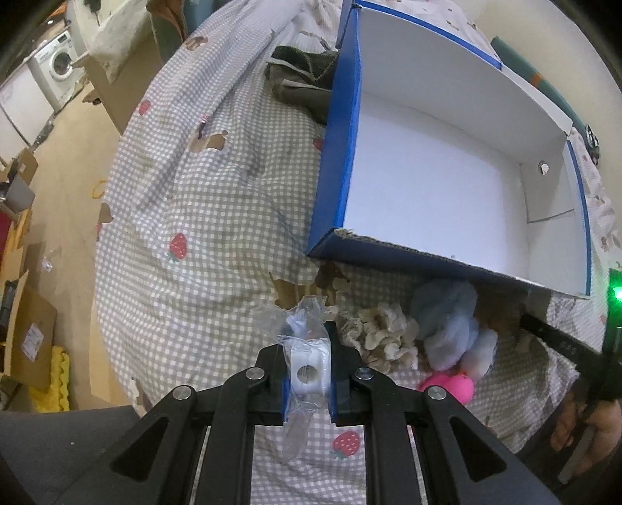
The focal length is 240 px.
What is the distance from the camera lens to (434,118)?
0.806 ft

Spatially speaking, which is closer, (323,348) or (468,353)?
(323,348)

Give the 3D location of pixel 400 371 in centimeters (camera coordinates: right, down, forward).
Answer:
(8.0, 9.2, 18.1)

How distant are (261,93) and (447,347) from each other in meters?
0.363

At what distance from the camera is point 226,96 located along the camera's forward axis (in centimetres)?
24.8

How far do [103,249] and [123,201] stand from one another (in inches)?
2.35

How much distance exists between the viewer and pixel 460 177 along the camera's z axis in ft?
0.794

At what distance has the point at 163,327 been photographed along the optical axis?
0.554 feet

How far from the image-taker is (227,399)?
0.204 ft

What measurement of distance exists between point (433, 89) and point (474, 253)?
20.4 cm

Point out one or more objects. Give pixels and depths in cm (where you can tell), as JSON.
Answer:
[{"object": "pink toy", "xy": [451, 389]}, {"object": "clear plastic bag", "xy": [309, 369]}, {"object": "dark green cloth", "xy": [303, 86], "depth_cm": 25.0}, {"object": "blue-and-white cardboard box", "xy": [447, 175], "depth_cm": 24.0}, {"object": "blue plush toy", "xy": [447, 323], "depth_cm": 15.5}, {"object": "checked bedcover", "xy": [202, 218], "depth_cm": 21.0}]

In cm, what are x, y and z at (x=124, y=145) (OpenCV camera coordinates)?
(-22.9, -14.9, 20.6)

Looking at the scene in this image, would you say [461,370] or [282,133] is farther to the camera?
[282,133]

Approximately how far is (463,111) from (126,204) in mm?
429

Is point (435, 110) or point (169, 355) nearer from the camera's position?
point (169, 355)

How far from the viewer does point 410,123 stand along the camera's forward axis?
24.1cm

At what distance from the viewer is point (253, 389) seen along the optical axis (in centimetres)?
6.9

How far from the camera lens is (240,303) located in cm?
19.1
